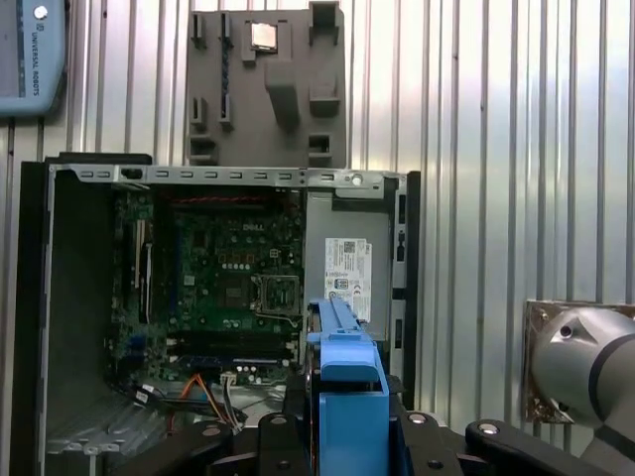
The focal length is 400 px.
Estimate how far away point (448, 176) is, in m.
0.527
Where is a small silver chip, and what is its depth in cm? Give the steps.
Position in the image: (263, 32)
Opposite edges: (263, 24), (263, 51)
Size in pixels = 51 - 24 = 27 px
Actual size ~ 3.6 cm
Distance = focal length * actual size / size in pixels = 400 * 3.6 / 27 = 53.3 cm
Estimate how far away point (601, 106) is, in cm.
52.9
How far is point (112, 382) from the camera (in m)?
0.461
